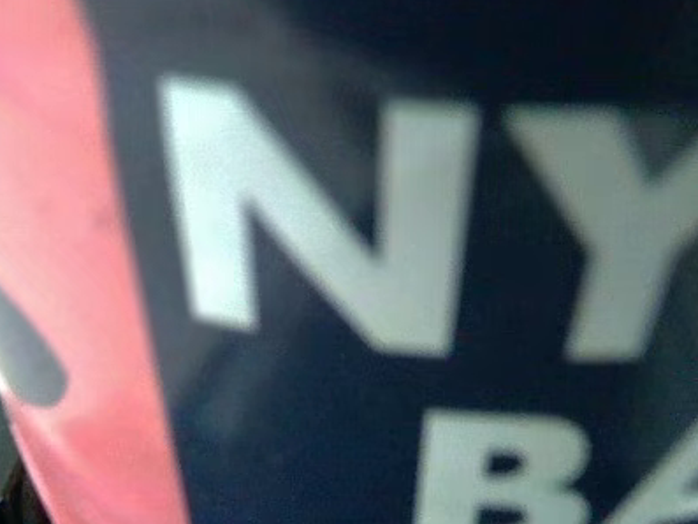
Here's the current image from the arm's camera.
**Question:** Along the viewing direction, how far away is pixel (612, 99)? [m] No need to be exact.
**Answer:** 0.03

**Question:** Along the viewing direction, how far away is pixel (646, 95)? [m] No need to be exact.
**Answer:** 0.03

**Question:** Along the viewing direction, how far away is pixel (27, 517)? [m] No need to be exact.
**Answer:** 0.06

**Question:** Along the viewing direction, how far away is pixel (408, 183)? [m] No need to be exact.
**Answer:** 0.04

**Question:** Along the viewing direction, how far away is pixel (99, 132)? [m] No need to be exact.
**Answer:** 0.04

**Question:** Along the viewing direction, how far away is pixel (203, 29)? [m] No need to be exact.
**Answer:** 0.03

